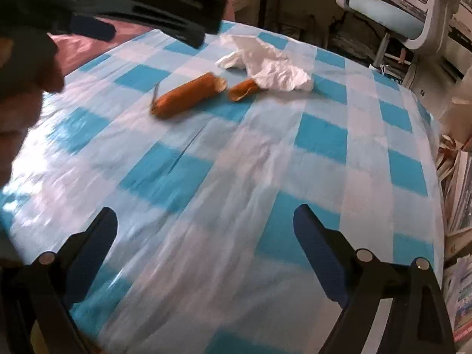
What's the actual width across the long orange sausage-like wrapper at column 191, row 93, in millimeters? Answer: 25 millimetres
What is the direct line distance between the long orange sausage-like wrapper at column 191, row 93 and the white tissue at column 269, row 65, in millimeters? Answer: 115 millimetres
